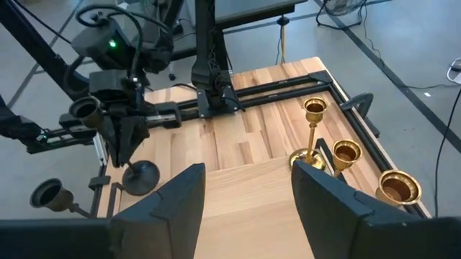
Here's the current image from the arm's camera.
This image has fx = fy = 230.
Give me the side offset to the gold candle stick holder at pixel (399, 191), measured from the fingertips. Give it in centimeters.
About 14.5cm right.
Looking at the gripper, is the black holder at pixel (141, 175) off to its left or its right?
Hmm, left.
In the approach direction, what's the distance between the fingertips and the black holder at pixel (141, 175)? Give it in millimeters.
About 269mm.
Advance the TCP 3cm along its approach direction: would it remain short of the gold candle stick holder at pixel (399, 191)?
yes
